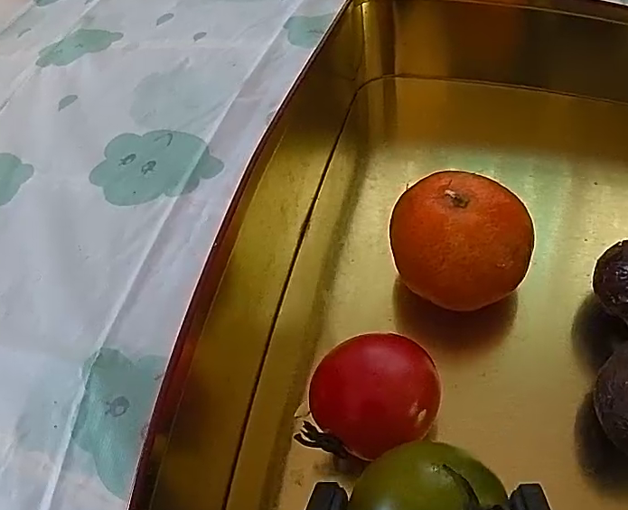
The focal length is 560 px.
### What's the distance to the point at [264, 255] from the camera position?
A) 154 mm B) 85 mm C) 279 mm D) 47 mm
A)

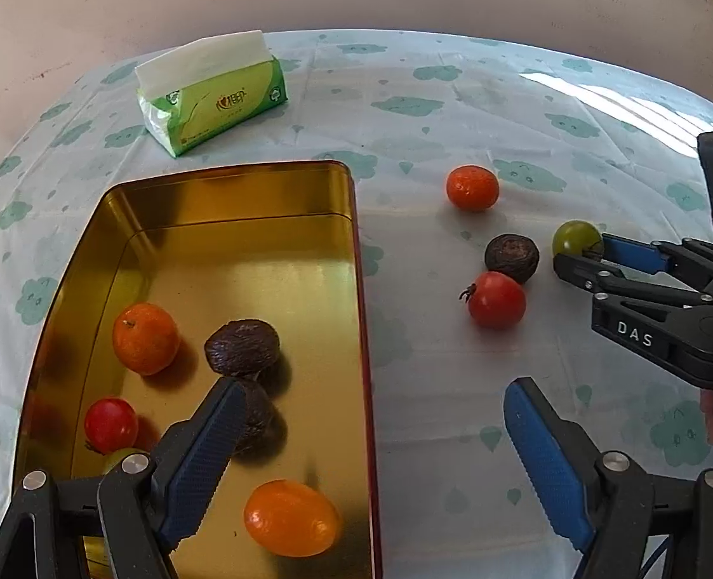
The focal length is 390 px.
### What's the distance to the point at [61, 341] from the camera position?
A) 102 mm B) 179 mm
B)

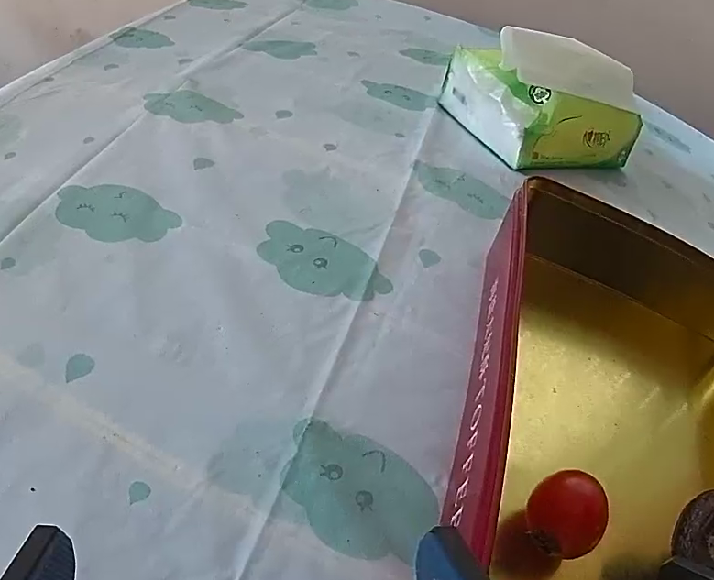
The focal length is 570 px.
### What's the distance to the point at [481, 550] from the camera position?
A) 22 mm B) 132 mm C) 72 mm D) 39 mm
B)

